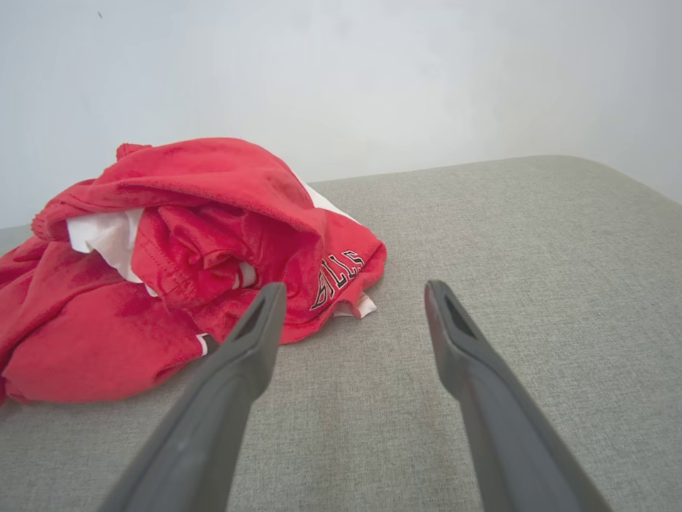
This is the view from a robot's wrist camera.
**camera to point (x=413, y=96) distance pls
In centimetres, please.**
58.8

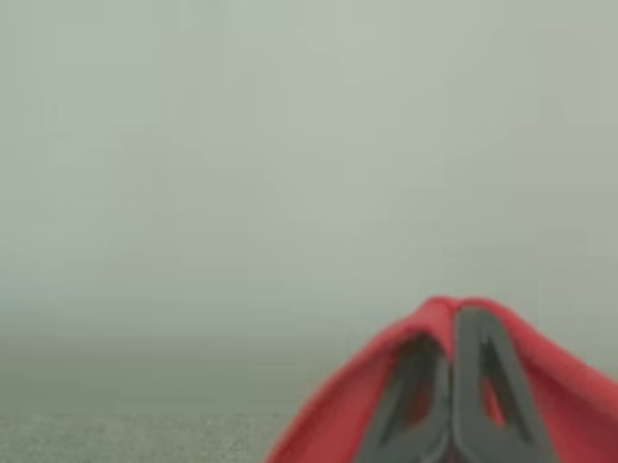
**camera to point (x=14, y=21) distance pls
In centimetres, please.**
41.6

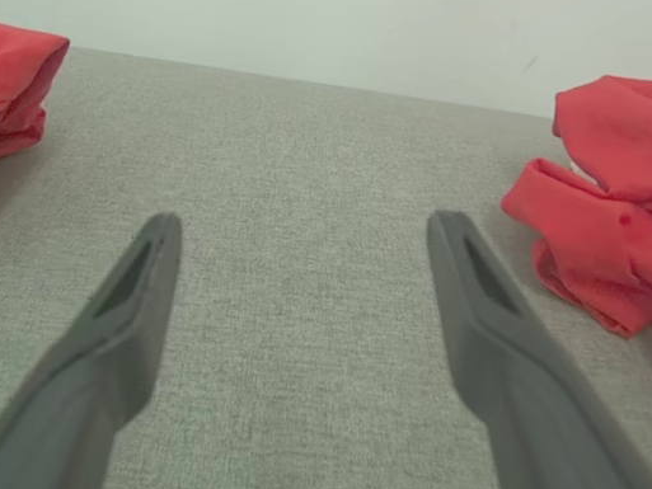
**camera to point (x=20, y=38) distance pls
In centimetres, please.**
24.9

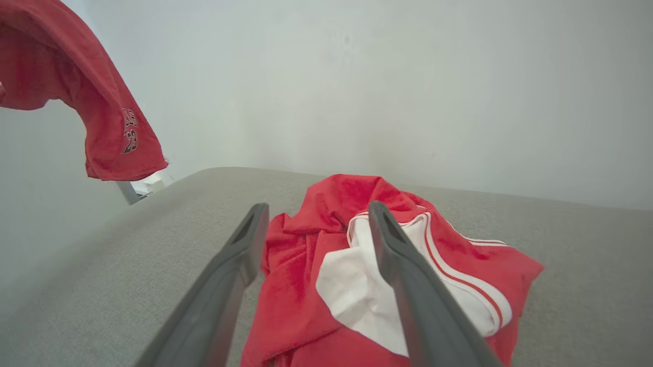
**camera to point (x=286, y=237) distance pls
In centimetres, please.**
26.3

